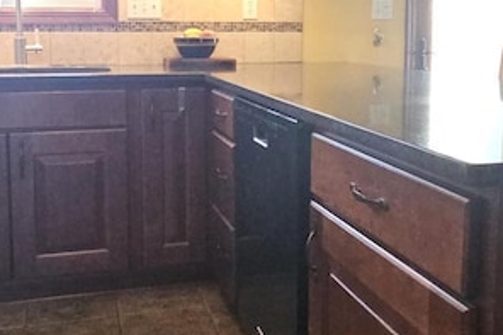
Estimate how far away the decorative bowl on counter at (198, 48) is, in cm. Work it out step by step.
Endpoints: (173, 41), (218, 42)
True size ≈ 19.5 cm
Size in the image = √((218 − 173)² + (42 − 41)²) = 45 px
Focal length ≈ 640 px
Depth = focal length × true size ÷ size in the image = 640 × 19.5 ÷ 45 = 277.3 cm
